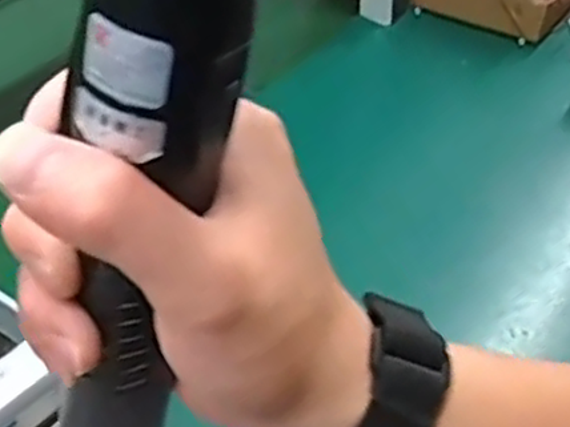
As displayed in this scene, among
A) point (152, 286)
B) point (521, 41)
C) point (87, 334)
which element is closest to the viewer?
point (152, 286)

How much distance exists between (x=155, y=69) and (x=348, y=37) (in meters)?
0.776

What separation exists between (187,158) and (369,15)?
76.2 cm

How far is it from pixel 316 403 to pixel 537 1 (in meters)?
0.737

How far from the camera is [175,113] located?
198 millimetres

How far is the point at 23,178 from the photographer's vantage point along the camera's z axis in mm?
196

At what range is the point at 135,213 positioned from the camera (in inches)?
7.71

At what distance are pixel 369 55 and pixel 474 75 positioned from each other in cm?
11.3

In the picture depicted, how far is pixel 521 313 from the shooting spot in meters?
0.600

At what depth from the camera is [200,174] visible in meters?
0.214

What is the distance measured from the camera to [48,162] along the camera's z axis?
0.197 metres

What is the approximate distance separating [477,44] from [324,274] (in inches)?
28.32

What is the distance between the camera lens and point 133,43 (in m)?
0.188

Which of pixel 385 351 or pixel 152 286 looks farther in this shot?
pixel 385 351

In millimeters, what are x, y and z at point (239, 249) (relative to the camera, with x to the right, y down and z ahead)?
(-11, 9, 211)

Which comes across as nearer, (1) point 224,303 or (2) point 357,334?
(1) point 224,303

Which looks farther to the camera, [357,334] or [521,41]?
[521,41]

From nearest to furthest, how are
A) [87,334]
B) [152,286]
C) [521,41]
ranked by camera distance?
1. [152,286]
2. [87,334]
3. [521,41]

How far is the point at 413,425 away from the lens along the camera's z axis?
245 mm

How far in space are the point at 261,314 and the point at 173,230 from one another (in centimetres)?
3.2

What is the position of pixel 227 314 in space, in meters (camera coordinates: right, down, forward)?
(-0.014, 0.025, 0.209)

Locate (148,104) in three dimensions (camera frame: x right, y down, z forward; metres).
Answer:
(-0.031, -0.024, 0.195)

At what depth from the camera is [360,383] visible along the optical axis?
0.797 ft
